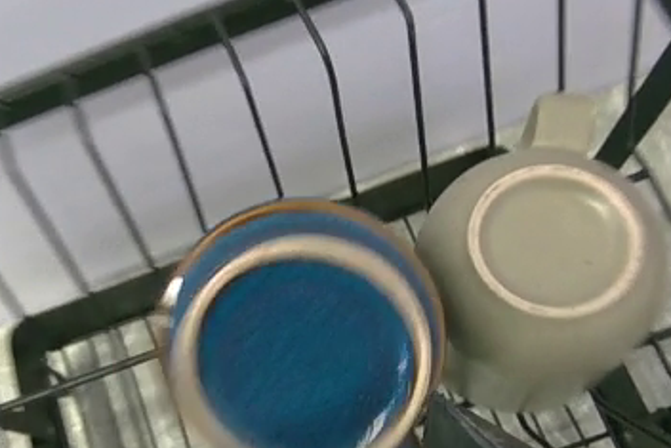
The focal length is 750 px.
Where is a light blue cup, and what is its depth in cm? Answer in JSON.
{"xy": [305, 319], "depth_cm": 15.5}
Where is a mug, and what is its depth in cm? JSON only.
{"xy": [544, 252], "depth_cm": 17.9}
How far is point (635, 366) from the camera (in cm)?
40.5
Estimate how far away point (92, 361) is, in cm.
44.9
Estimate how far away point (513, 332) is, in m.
0.179
